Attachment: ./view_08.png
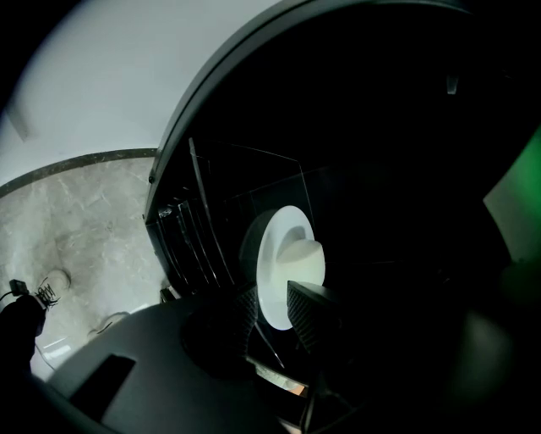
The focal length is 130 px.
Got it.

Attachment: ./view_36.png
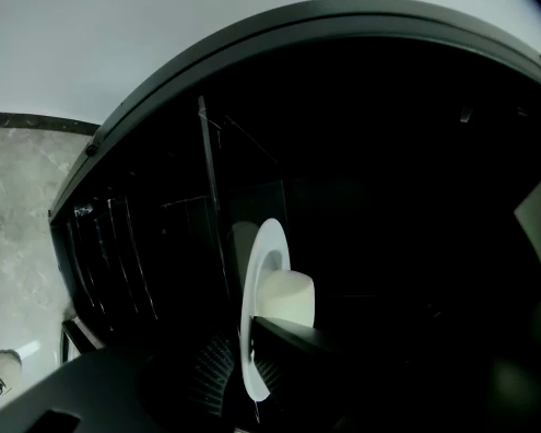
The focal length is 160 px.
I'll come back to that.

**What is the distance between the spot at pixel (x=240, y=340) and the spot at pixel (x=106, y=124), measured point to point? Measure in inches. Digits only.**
7.6

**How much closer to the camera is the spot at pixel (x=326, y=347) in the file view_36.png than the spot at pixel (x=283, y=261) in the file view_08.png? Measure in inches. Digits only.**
2.7

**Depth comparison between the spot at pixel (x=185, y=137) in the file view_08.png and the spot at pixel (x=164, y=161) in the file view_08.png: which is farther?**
spot at pixel (x=164, y=161) in the file view_08.png

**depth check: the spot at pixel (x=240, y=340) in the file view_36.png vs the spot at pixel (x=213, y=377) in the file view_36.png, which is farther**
spot at pixel (x=240, y=340) in the file view_36.png

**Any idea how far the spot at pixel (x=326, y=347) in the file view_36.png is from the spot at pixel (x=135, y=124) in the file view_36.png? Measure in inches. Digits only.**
6.2

